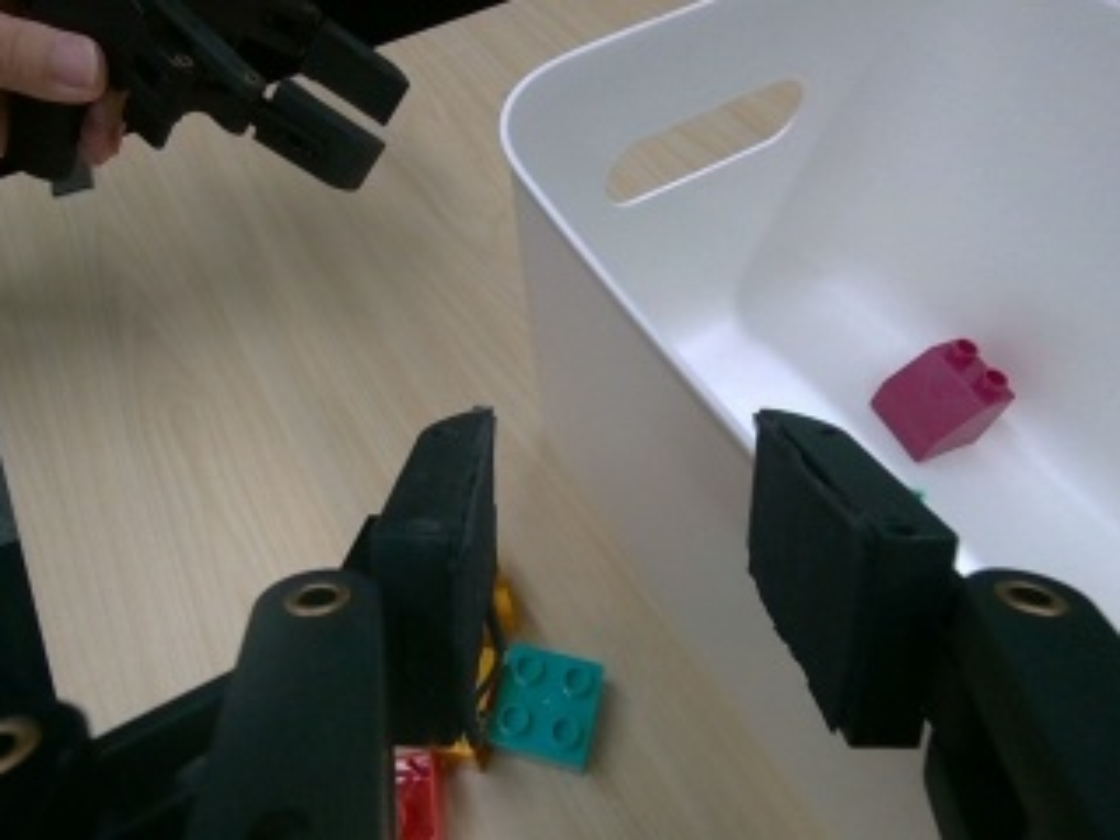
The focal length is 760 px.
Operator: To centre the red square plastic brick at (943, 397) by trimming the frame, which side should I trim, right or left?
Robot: left
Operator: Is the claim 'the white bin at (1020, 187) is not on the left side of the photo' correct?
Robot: yes
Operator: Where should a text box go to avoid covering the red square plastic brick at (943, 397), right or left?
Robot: left
